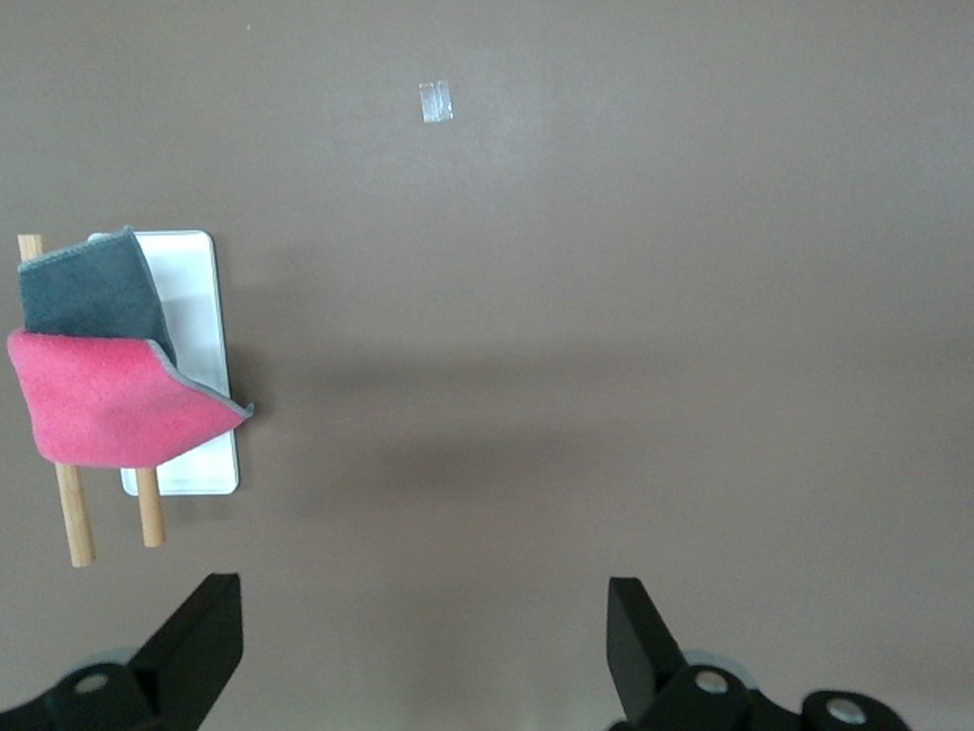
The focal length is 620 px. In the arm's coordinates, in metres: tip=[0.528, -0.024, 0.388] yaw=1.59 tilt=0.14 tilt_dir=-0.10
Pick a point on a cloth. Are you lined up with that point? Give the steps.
Cloth: at (112, 403)
Where the gripper would land: (462, 321)
Offset right in the image ≈ -0.241 m
Offset up in the image ≈ -0.028 m
Image right, in the arm's axes = (cos(yaw), sin(yaw)) = (cos(1.59), sin(1.59)) = (-0.019, 1.000)
Image up, in the arm's axes = (-sin(yaw), cos(yaw)) = (-1.000, -0.019)
Move = offset right × image right + offset up × image up = -0.241 × (-0.019, 1.000) + (-0.028) × (-1.000, -0.019) = (0.033, -0.240) m
Target = tip + move = (0.528, -0.024) + (0.033, -0.240) = (0.561, -0.264) m
Length of the move = √(0.033² + (-0.240)²) = 0.242 m
Lined up (within 0.02 m)? 0.242 ≥ 0.02, so no
